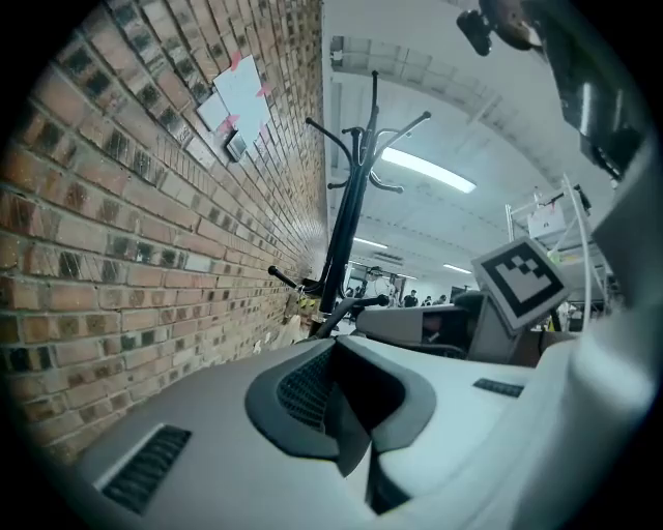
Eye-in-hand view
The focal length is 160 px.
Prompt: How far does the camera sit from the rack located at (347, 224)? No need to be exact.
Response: 0.34 m

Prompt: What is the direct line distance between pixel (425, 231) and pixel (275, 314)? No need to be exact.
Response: 3.79 m

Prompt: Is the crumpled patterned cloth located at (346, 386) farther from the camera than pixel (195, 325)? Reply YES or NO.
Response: I don't see any crumpled patterned cloth in this image.

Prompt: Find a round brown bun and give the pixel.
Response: This image doesn't seem to have a round brown bun in it.

